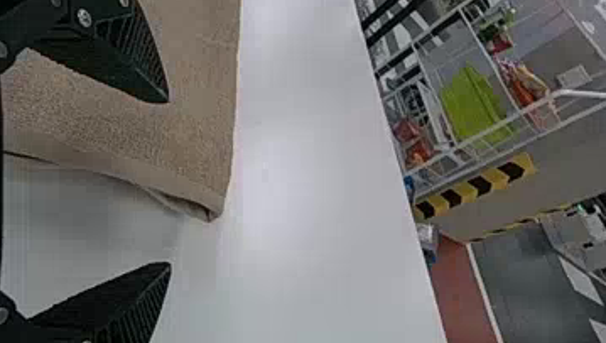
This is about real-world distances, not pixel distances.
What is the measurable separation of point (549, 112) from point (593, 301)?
6.133 m

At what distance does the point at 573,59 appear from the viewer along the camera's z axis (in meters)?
2.050

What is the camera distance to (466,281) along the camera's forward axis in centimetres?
273.0

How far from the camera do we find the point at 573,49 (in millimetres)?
2069

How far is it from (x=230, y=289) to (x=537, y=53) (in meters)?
2.590

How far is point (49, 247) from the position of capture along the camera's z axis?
20.9 centimetres

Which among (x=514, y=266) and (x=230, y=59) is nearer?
(x=230, y=59)

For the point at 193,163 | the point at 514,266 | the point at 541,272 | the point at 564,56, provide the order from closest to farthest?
the point at 193,163 < the point at 564,56 < the point at 514,266 < the point at 541,272

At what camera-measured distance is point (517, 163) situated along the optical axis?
2046 mm

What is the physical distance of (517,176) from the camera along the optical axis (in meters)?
2.080

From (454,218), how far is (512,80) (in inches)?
49.22

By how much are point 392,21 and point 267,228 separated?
249.6cm

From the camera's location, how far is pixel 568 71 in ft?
6.613

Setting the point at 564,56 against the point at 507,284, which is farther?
the point at 507,284

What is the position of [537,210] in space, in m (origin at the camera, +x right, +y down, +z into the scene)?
(1.625, 0.270, 2.487)

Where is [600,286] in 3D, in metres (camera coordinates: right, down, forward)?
(5.760, 2.230, 6.885)

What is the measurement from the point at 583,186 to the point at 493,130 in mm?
1181

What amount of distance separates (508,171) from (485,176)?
128 mm

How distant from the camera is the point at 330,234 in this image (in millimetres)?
399

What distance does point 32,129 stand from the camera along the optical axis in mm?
211

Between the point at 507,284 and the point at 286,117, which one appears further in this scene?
the point at 507,284

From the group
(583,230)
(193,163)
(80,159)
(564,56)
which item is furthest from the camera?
(583,230)

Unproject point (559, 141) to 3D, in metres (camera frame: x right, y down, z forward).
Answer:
(1.400, -0.165, 1.965)
